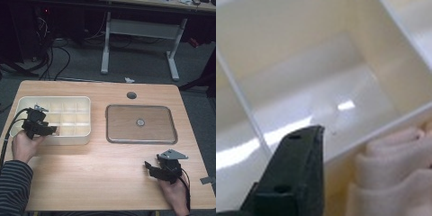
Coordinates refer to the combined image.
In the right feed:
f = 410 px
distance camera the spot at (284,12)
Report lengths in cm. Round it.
16 cm
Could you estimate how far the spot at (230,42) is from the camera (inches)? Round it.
6 in
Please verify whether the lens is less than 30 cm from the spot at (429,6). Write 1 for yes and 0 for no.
1
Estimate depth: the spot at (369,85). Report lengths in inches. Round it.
7 in
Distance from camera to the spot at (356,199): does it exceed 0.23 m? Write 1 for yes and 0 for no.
0
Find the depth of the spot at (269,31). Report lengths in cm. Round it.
16 cm
